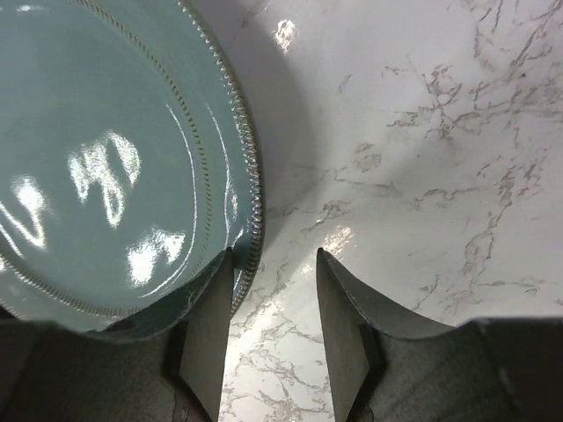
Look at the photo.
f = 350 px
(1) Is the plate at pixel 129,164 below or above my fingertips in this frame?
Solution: above
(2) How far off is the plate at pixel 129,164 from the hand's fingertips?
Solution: 10.0 centimetres
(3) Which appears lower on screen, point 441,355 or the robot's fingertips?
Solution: point 441,355
